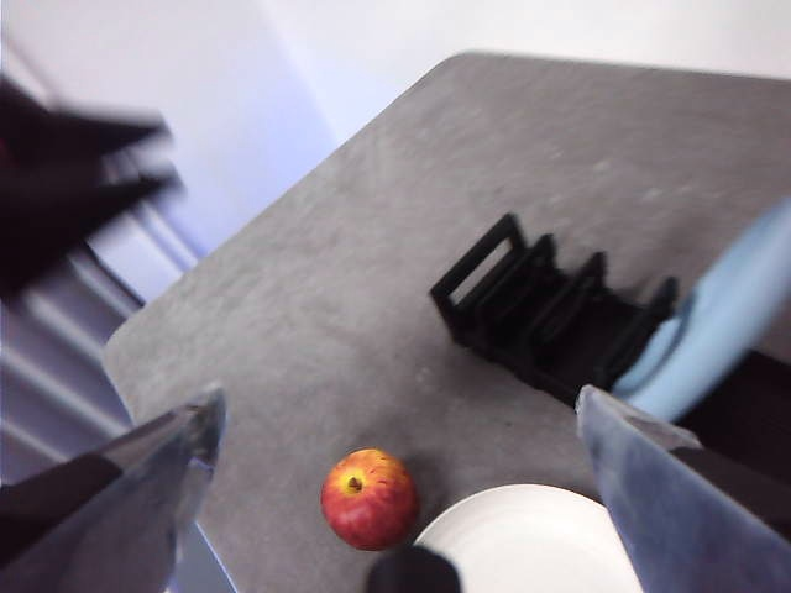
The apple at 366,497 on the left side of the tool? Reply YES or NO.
YES.

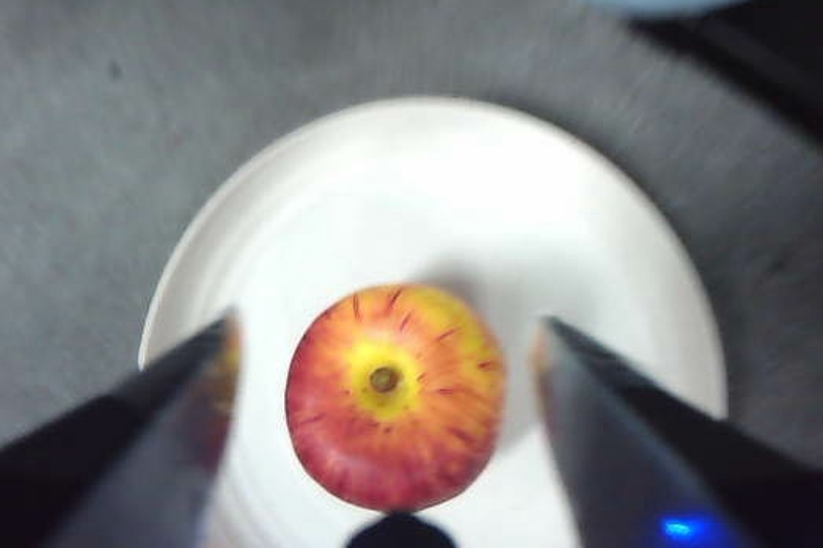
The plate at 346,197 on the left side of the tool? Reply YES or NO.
YES.

